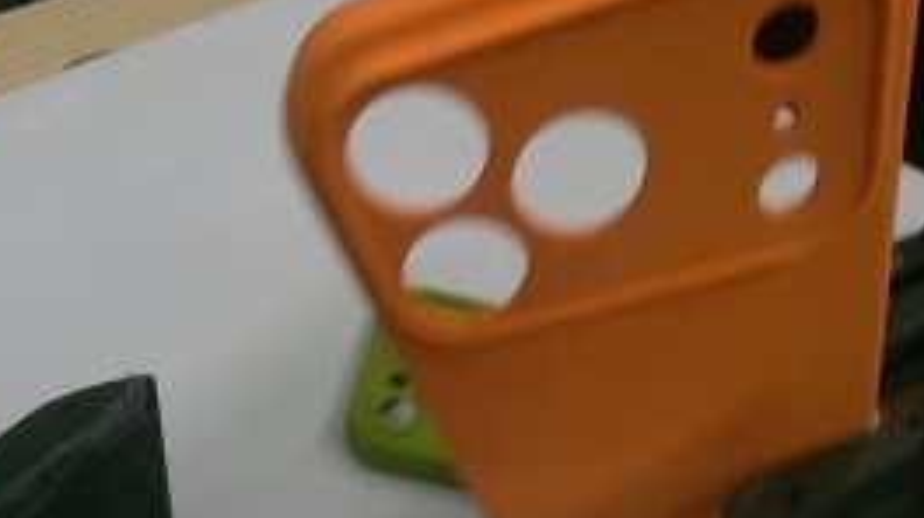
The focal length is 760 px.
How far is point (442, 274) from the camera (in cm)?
30.9
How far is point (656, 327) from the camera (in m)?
0.116
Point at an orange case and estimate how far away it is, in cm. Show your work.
Location: (638, 250)
Endpoints: (362, 276), (887, 276)
Apparent size = 887 - 362 = 525 px
True size ≈ 7.8 cm
Distance = focal length · true size / apparent size = 760 · 7.8 / 525 = 11.3 cm
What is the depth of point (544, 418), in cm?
12.6
